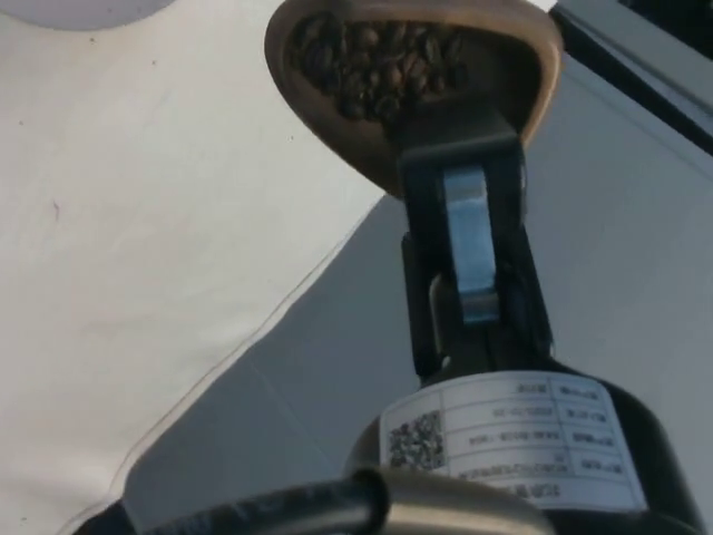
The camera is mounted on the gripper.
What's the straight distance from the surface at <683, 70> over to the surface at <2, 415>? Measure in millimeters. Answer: I'd say 1137 mm.
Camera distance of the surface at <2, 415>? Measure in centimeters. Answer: Roughly 48.4 cm.
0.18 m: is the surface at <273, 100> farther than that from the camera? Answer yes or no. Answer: Yes
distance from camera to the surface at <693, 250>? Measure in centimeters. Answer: About 104.4 cm.
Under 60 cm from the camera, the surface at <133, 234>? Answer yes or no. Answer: Yes
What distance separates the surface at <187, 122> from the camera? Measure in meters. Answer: Looks like 0.401 m.
